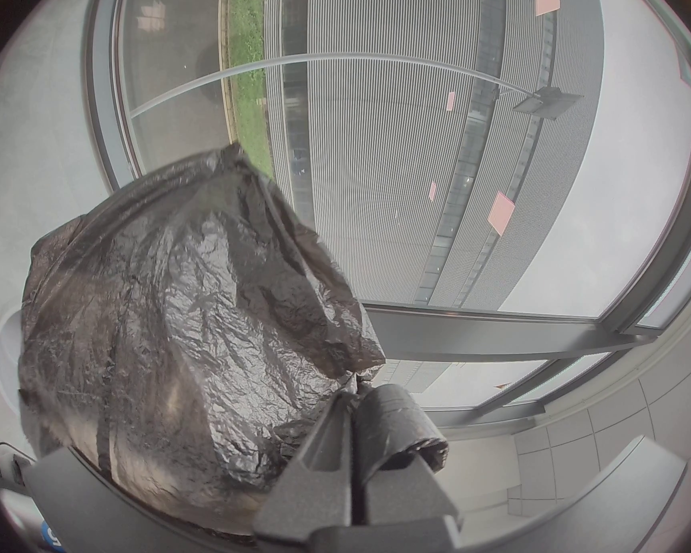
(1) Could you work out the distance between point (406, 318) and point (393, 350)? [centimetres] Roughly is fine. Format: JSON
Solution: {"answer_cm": 12}
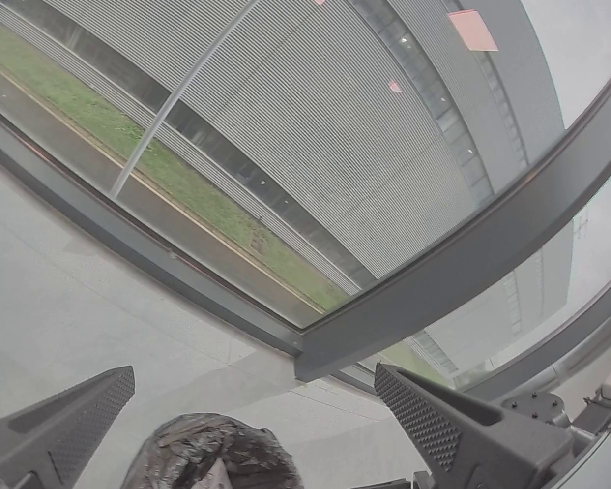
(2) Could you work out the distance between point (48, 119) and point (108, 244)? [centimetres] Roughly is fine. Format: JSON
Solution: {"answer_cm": 34}
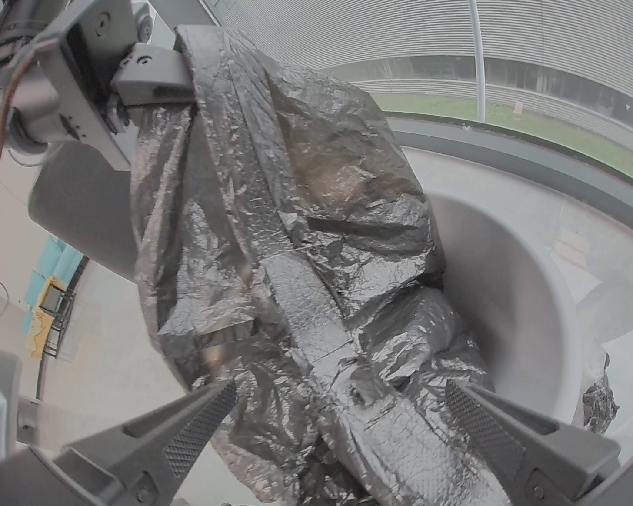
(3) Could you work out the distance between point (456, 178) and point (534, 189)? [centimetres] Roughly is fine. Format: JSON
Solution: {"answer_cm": 17}
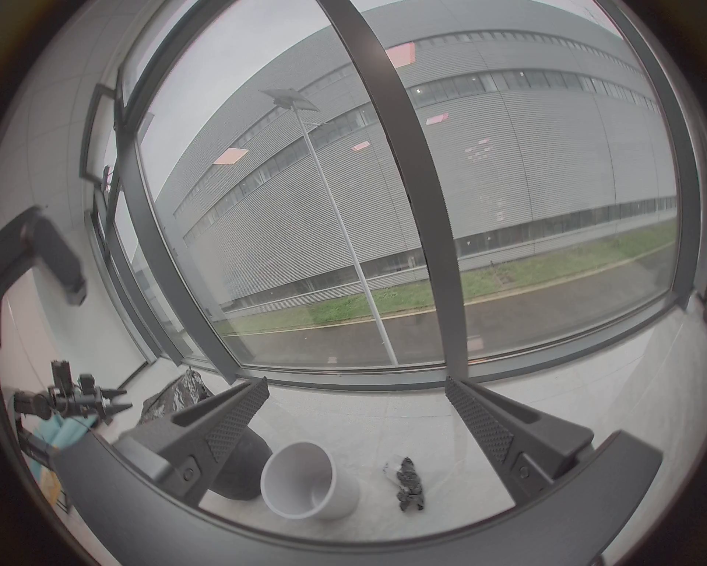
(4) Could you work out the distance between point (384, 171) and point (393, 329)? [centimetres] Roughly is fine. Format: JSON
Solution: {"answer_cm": 55}
